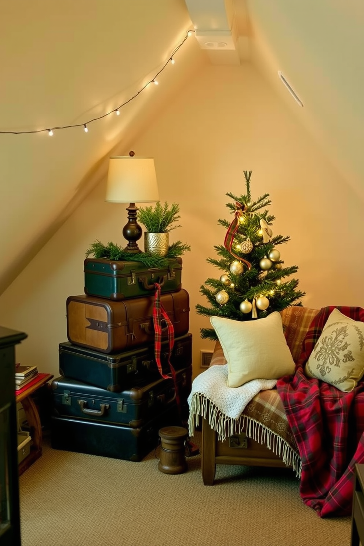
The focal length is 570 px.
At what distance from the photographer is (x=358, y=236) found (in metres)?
3.87

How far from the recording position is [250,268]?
339cm

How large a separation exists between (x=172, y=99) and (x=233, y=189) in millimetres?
761

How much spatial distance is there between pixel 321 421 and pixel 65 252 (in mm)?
2220

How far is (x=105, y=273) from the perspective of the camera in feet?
10.5

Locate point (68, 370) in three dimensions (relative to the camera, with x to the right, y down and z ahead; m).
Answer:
(-0.66, 0.57, 3.32)

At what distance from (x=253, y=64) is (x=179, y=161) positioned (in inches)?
32.2

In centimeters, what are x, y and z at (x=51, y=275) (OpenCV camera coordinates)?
(-93, 1, 407)

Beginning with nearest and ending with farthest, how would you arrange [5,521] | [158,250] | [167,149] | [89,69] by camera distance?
[5,521] → [89,69] → [158,250] → [167,149]

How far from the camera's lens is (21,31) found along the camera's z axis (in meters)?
1.69

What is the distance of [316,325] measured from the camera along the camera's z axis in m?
3.23

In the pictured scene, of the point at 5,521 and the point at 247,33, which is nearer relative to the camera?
the point at 5,521

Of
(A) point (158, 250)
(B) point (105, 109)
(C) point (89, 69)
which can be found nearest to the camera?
(C) point (89, 69)

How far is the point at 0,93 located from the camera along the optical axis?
184cm

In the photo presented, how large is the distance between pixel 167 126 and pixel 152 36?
136 centimetres

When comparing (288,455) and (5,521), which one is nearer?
(5,521)

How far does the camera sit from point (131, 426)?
311 centimetres

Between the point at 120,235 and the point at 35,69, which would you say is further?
the point at 120,235

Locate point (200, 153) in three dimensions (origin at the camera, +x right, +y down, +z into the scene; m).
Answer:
(0.13, -0.84, 4.02)

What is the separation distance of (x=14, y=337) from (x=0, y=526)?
19.5 inches

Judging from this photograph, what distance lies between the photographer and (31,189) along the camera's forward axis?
8.91 feet

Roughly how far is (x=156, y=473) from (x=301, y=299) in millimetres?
1620

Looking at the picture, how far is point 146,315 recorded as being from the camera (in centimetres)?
329
